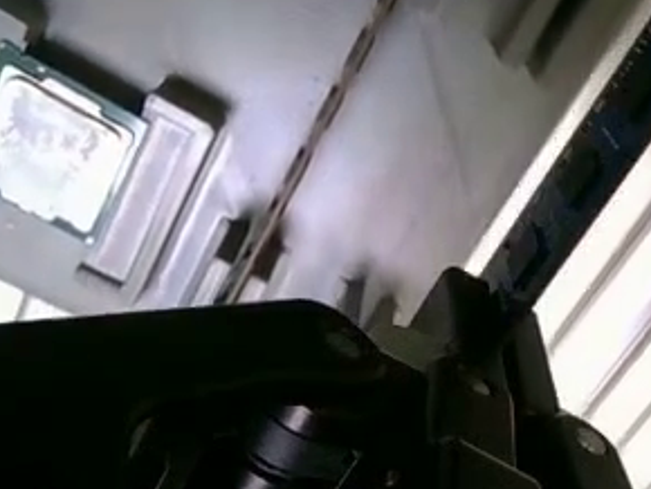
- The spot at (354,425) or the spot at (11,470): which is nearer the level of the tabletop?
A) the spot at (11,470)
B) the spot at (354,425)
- B
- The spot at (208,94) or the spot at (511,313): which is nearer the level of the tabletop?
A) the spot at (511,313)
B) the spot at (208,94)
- B
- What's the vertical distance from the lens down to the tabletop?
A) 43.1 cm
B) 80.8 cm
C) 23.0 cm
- C
